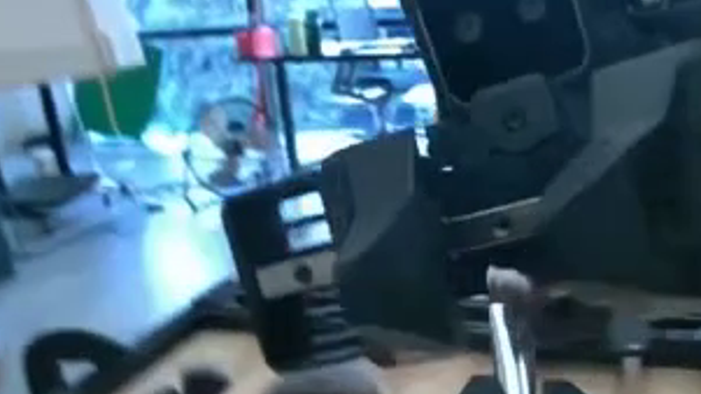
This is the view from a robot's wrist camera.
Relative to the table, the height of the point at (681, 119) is 27.9 cm.
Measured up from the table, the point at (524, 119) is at 27.3 cm.
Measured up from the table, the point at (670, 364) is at 0.0 cm.
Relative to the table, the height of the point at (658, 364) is 0.0 cm.
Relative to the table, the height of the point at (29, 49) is 29.0 cm.
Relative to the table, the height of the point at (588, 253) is 26.6 cm.
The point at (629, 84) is 28.6 cm above the table.
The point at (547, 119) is 27.3 cm above the table.
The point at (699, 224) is 25.7 cm above the table.
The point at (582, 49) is 28.9 cm above the table.
